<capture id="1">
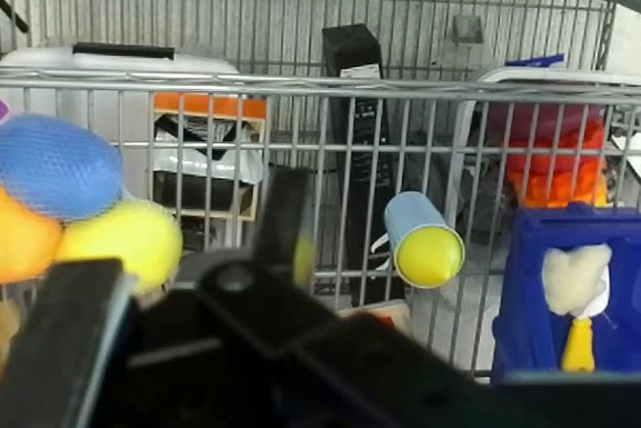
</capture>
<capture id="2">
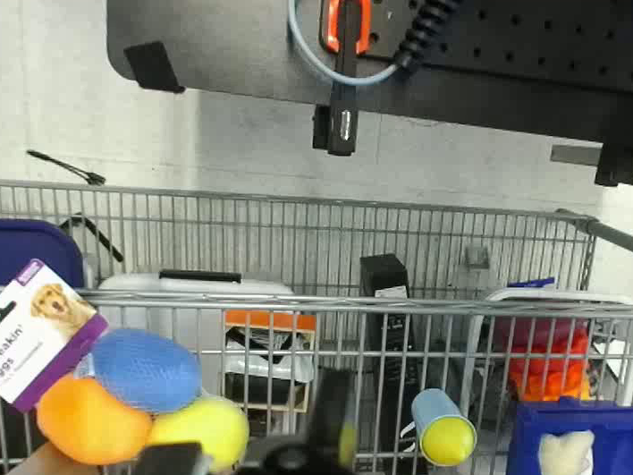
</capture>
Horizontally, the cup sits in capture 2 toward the right.
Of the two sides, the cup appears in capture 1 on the right.
